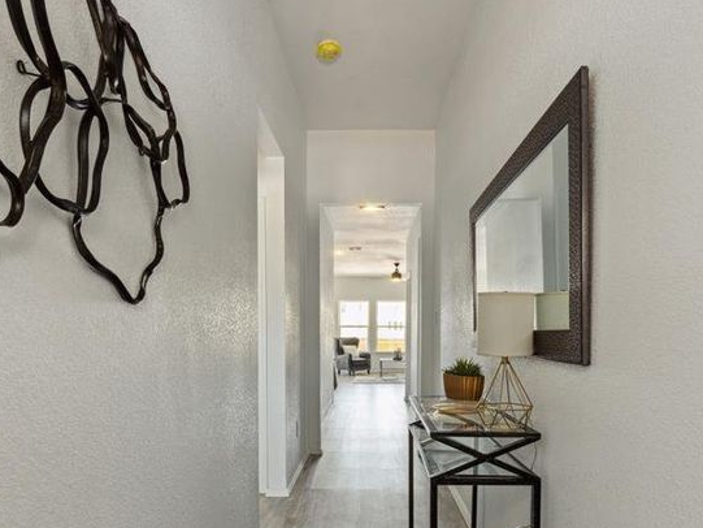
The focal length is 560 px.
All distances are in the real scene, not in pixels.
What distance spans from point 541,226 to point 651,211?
69cm

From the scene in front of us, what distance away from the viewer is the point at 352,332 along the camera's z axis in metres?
14.3

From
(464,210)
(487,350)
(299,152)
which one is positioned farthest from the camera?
(299,152)

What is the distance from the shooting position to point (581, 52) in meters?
1.54

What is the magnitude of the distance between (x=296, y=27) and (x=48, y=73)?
97.7 inches

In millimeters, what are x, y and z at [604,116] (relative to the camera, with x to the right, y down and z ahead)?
(609, -350, 1371)

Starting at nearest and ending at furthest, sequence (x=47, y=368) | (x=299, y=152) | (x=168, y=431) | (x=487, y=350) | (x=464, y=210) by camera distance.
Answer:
1. (x=47, y=368)
2. (x=168, y=431)
3. (x=487, y=350)
4. (x=464, y=210)
5. (x=299, y=152)

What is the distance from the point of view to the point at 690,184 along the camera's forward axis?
99 centimetres

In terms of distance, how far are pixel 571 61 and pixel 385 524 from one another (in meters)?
2.51

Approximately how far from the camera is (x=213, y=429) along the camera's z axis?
195 centimetres

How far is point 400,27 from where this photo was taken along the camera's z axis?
10.6 feet

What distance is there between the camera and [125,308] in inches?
51.9

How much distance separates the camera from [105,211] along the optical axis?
4.07 feet

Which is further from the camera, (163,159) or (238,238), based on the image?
(238,238)

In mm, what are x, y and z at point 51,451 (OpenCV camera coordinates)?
(-543, 341, 1006)

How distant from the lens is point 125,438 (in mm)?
1291

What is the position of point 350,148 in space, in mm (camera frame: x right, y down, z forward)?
(-8, -944, 4776)

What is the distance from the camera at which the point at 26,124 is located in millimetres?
936

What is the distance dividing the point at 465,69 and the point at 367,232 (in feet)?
15.5

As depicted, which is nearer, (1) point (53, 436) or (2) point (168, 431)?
(1) point (53, 436)

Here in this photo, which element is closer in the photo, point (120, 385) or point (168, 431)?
point (120, 385)

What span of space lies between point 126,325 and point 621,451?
116 centimetres

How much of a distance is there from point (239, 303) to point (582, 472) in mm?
1474
